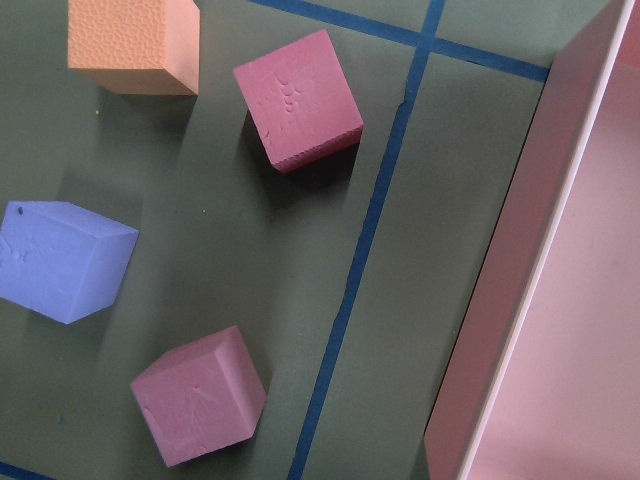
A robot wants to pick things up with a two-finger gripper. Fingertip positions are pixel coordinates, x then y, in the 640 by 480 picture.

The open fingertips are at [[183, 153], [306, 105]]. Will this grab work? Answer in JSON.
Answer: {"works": false, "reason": "finger_hits_object"}

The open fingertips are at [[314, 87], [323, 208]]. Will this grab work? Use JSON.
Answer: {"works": false, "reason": "finger_hits_object"}

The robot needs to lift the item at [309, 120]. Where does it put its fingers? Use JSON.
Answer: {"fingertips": [[246, 134], [361, 84]]}

